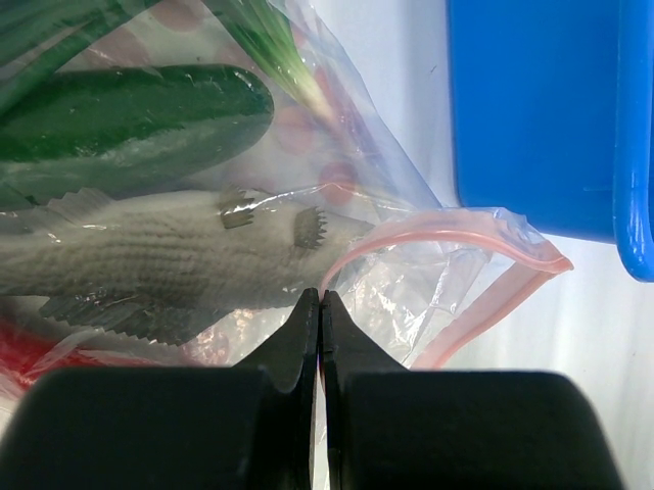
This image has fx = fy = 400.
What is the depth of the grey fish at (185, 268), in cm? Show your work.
True size ≈ 6.4 cm
Opposite edges: (185, 191), (185, 341)
Size in the image = 341 − 191 = 150 px
Depth = focal length × true size ÷ size in the image = 400 × 6.4 ÷ 150 = 17.1 cm
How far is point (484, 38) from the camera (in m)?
0.248
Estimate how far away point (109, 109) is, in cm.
14.5
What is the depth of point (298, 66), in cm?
20.6
